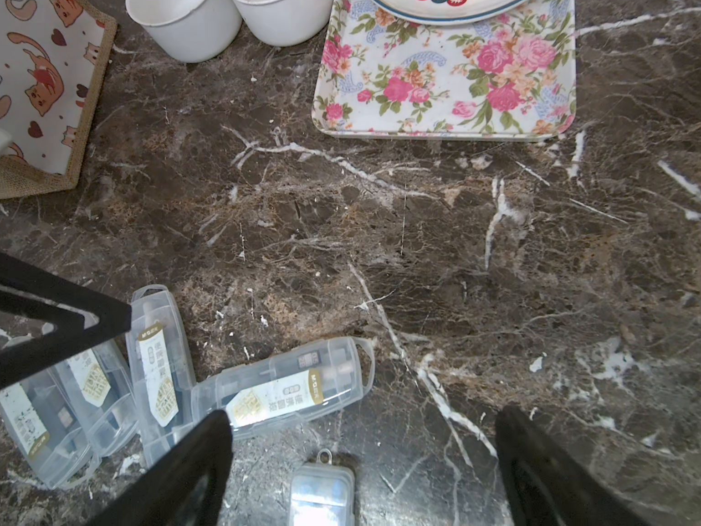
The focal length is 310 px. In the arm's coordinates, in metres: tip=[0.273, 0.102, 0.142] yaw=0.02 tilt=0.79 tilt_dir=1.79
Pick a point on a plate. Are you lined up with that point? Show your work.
Plate: at (415, 2)
Going straight down, the gripper lands at: (400, 385)
Offset right in the image ≈ 0.025 m
Offset up in the image ≈ 0.316 m
Image right, in the arm's axes = (cos(yaw), sin(yaw)) = (cos(0.02), sin(0.02)) = (1.000, 0.020)
Image up, in the arm's axes = (-sin(yaw), cos(yaw)) = (-0.020, 1.000)
Move = offset right × image right + offset up × image up = 0.025 × (1.000, 0.020) + 0.316 × (-0.020, 1.000) = (0.019, 0.317) m
New position = tip + move = (0.273, 0.102) + (0.019, 0.317) = (0.292, 0.419) m
Distance to move = √(0.019² + 0.317²) = 0.318 m
Lined up (within 0.02 m)? 0.318 ≥ 0.02, so no
